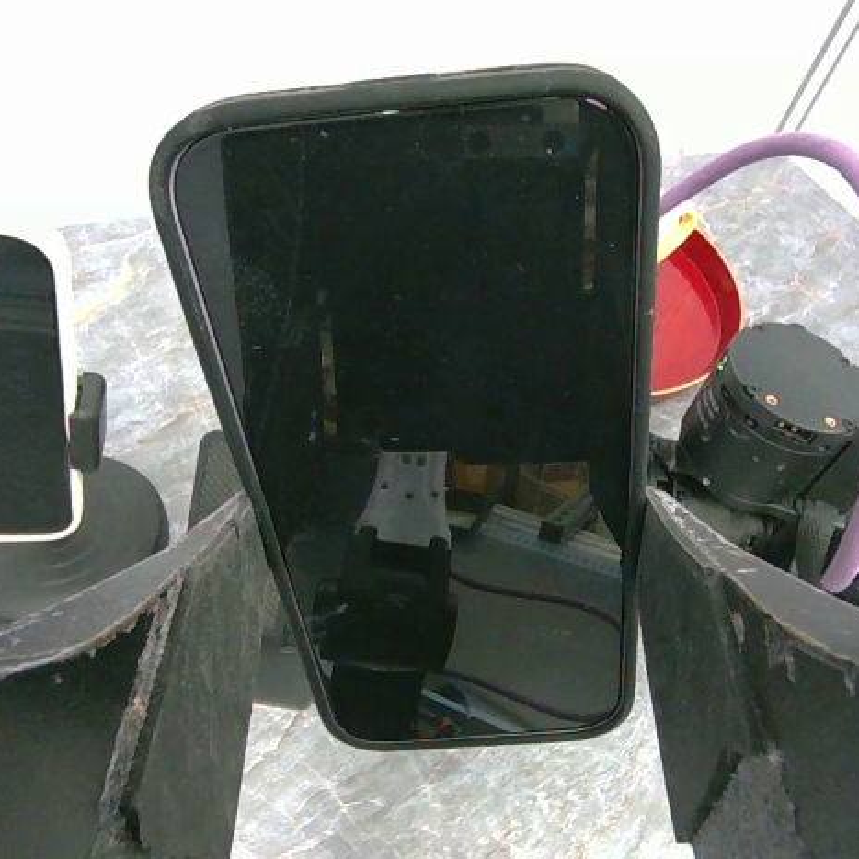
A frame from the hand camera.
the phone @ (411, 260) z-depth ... 111 mm
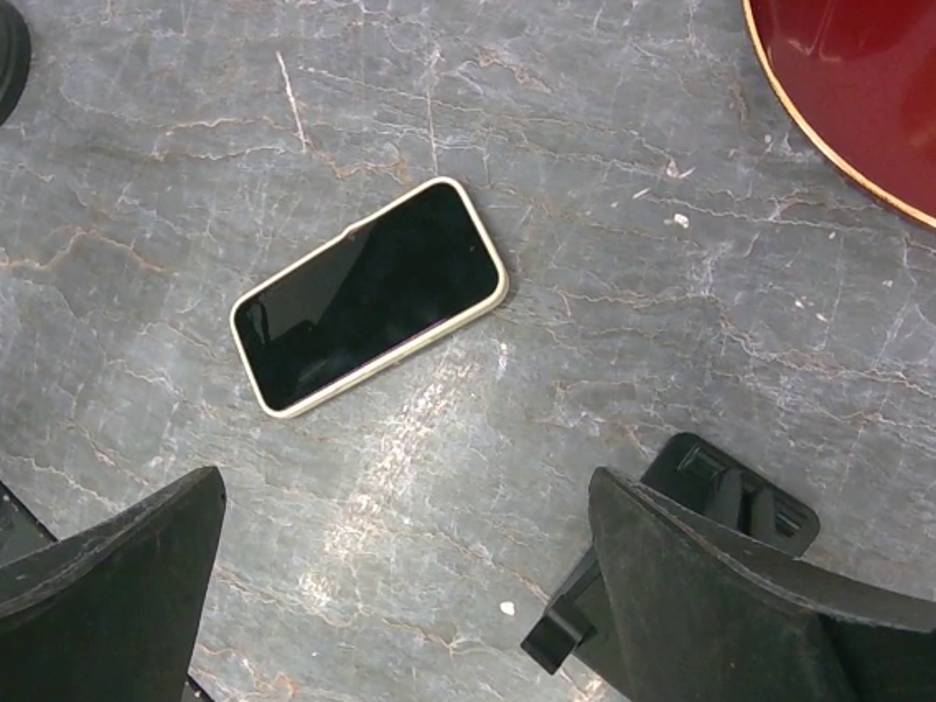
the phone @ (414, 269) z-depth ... 332 mm
